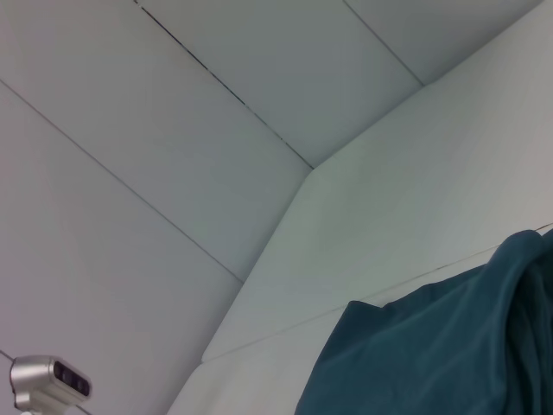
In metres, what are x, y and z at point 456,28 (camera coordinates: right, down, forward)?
(0.336, -0.347, 1.013)

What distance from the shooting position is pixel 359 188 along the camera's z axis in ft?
3.192

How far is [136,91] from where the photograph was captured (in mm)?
1179

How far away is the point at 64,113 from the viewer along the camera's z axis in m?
1.068

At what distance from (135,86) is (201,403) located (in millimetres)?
707

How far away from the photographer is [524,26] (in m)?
0.889

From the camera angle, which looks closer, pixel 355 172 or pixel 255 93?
pixel 355 172

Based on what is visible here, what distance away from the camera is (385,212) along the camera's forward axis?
78.5 cm

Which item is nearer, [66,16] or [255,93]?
[66,16]

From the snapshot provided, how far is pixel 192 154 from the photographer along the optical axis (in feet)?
3.968

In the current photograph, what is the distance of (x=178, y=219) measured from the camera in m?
1.136

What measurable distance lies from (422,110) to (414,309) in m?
0.578

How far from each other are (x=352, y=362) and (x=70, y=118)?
0.803 metres

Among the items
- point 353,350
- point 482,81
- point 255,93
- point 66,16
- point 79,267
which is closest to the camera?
point 353,350

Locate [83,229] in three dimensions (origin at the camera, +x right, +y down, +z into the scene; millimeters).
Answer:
(-381, 38, 1016)

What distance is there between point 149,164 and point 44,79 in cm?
26.4

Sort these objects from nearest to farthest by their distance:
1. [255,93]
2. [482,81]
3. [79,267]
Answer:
[482,81], [79,267], [255,93]

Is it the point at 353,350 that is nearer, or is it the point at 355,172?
the point at 353,350

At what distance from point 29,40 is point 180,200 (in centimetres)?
44.0

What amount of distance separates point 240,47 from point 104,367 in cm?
74.8

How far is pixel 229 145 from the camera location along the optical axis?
50.28 inches

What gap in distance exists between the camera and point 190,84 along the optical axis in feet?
4.162

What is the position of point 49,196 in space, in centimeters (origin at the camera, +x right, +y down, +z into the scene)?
(-43.9, -2.5, 100.1)
